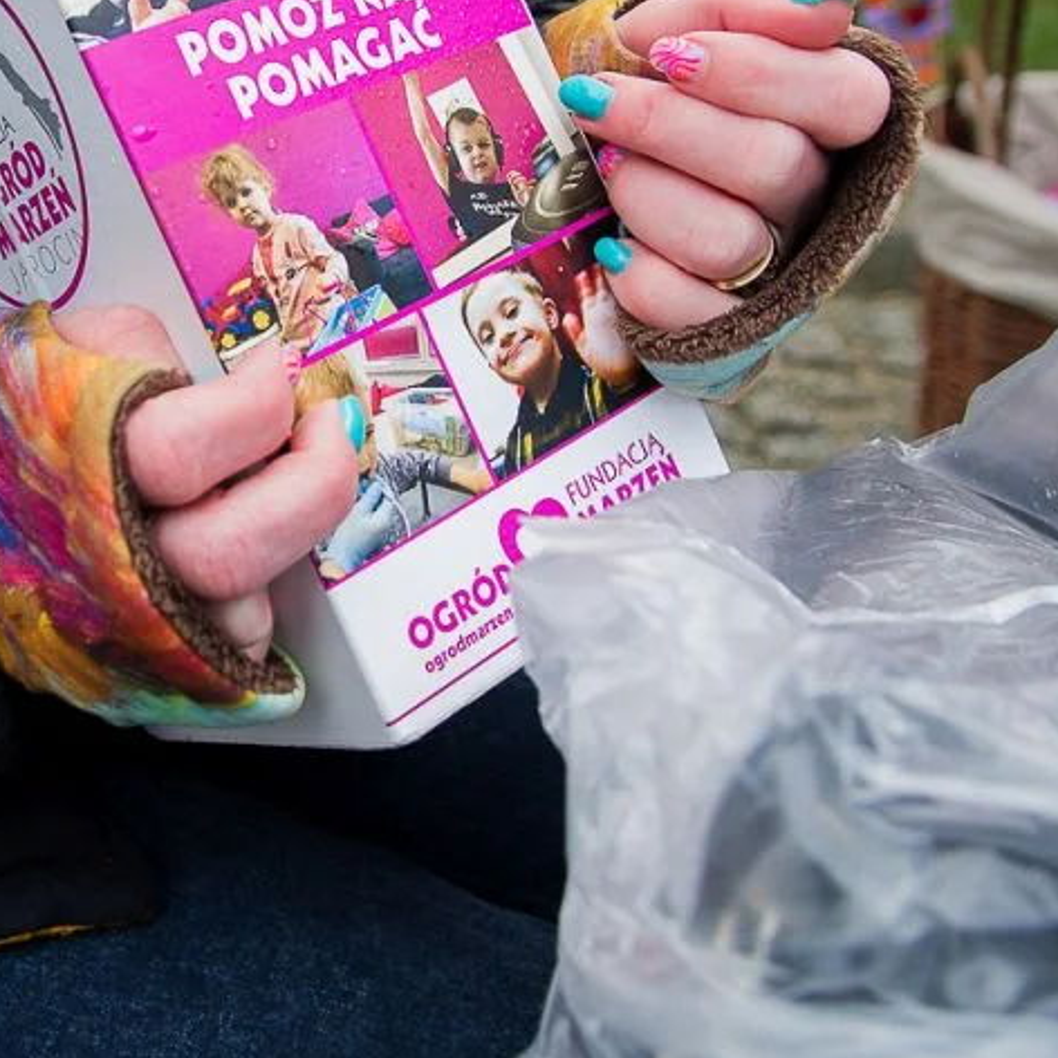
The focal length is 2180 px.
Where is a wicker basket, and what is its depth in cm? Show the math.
Position in the image: (967, 346)
Edge pixels: (920, 431), (994, 299)
Apparent size = √((994 - 920)² + (431 - 299)²) = 151 px
Physical size ≈ 11.8 cm
Distance from the camera = focal length · physical size / apparent size = 2180 · 11.8 / 151 = 170.4 cm
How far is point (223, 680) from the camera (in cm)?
75.1
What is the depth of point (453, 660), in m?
0.800
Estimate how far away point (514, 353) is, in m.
0.837
